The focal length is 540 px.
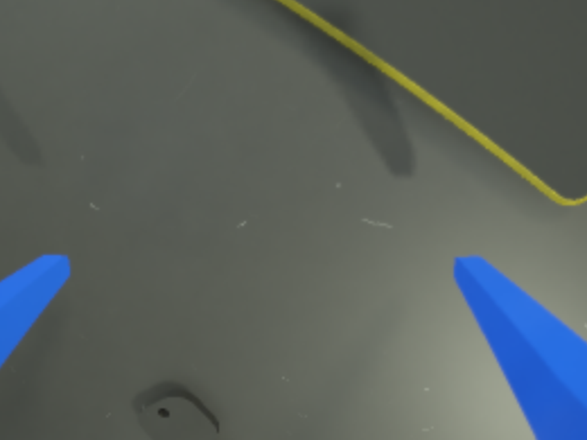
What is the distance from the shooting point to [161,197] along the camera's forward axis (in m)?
0.14

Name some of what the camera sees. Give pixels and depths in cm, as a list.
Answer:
- key (188, 432): 16.4 cm

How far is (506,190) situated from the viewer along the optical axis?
13.8 centimetres

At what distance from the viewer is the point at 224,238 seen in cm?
14.5

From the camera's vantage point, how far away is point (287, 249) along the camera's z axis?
0.15 m

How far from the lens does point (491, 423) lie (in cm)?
16.4

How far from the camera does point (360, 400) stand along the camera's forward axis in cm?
16.2

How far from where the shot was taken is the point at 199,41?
0.421ft
